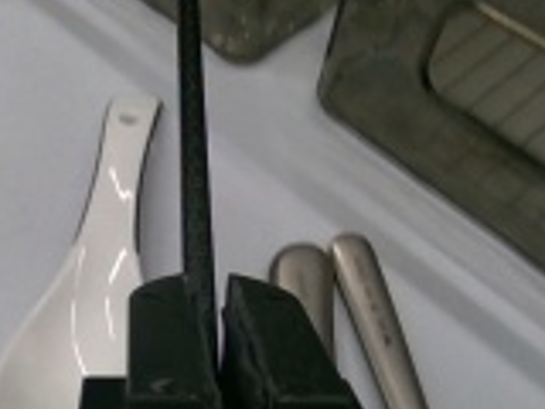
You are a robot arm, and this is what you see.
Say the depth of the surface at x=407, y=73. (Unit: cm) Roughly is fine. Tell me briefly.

Estimated at 22 centimeters.

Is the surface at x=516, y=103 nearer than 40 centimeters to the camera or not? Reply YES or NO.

YES

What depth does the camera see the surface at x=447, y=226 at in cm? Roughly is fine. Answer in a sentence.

The camera is 23 centimeters from the surface at x=447, y=226.

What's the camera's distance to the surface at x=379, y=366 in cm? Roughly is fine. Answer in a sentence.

It's about 20 centimeters away.

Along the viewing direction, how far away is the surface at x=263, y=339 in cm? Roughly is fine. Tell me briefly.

Close to 8 centimeters.

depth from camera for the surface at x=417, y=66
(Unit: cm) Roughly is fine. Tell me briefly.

Around 21 centimeters.

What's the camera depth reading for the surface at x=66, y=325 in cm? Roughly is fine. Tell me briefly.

Estimated at 18 centimeters.

